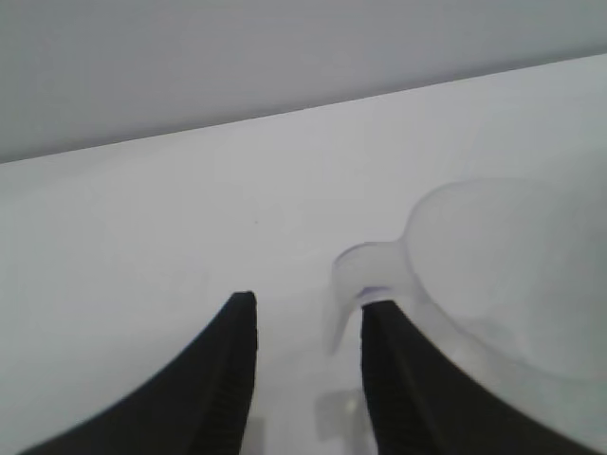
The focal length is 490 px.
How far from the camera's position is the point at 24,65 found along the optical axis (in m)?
0.300

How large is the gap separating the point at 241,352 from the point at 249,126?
0.249m

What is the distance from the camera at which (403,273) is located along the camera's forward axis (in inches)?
8.68

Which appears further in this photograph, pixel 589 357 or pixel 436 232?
pixel 436 232

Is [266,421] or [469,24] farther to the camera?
[469,24]

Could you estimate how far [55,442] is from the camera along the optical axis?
0.062 m

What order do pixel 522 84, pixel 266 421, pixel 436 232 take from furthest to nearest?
pixel 522 84, pixel 436 232, pixel 266 421

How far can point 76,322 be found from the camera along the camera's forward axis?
8.58 inches

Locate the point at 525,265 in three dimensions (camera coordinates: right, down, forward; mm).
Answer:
(96, 23, 218)

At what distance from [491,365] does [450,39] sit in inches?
9.71

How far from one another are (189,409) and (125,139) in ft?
0.988

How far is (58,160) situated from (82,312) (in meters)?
0.141

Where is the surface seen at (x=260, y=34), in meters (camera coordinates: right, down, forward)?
(-0.032, -0.116, 0.316)

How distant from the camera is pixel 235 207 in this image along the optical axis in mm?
267

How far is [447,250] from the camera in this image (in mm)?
229

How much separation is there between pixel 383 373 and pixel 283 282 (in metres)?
0.131

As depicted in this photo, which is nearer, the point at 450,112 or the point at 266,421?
the point at 266,421

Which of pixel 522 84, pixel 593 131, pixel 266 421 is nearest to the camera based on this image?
pixel 266 421

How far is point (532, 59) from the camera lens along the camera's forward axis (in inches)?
14.44

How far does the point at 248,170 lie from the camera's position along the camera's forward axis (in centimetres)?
29.2

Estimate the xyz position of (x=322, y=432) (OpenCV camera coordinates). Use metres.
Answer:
(0.005, 0.076, 0.170)

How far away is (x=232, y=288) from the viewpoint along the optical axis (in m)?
0.223

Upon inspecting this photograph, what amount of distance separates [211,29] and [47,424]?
9.15 inches
